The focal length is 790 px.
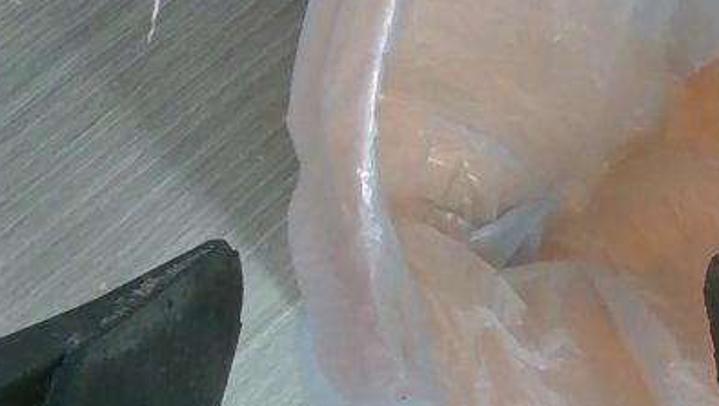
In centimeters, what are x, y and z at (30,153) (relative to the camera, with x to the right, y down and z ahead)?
(-14.3, -2.2, 37.3)

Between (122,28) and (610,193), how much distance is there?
24.3 cm

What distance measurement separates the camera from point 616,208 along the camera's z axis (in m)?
0.377

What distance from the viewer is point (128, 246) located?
38.7 centimetres

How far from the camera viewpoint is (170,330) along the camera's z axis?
122 mm

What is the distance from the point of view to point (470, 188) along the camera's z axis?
0.378 m

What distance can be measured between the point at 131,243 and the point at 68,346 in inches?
11.69

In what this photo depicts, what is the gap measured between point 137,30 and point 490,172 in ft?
0.572

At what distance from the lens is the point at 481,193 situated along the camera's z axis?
380mm

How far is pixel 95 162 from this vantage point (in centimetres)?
37.8

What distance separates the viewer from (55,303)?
388 mm

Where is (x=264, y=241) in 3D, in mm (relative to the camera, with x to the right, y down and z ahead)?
(-44, 18, 397)

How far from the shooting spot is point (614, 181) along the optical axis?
1.262ft

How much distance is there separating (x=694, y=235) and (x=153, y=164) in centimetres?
25.0

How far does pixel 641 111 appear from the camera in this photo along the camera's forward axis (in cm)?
37.3

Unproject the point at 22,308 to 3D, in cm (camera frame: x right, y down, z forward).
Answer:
(-15.0, 4.7, 38.6)
